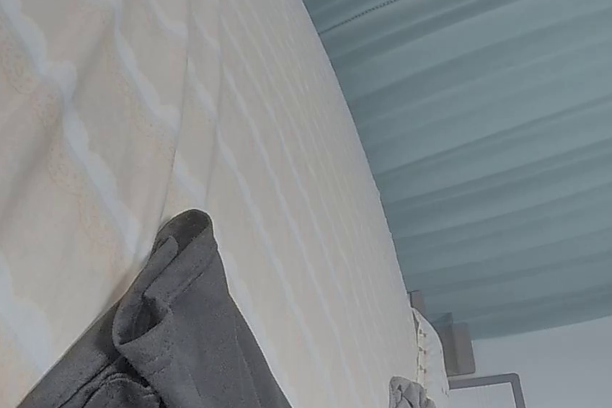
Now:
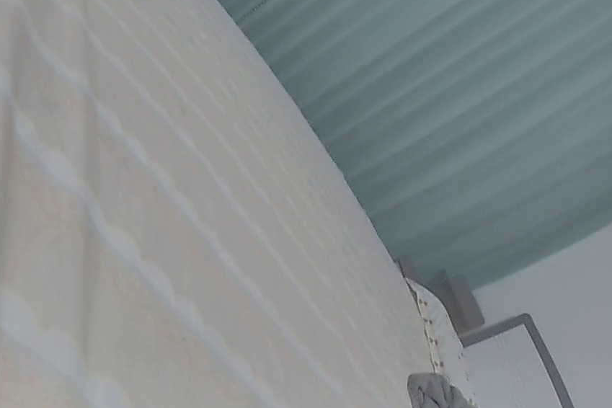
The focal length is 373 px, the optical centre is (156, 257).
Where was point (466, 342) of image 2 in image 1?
[452, 384]
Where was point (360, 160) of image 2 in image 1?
[398, 189]
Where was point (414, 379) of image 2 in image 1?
[396, 380]
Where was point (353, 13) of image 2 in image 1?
[425, 53]
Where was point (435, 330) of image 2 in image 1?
[426, 360]
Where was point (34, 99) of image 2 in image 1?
[195, 53]
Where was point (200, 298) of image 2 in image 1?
[265, 213]
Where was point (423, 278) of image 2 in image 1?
[429, 315]
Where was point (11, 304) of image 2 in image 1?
[180, 158]
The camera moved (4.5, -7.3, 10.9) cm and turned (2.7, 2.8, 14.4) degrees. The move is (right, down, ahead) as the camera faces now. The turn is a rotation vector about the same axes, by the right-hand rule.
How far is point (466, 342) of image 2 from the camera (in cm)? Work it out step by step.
Match in image 1: (452, 384)
Lens distortion: too large to triangulate
Depth ~ 137.9 cm
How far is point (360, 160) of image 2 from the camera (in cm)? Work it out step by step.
Match in image 1: (398, 189)
Lens distortion: too large to triangulate
Depth ~ 136.1 cm
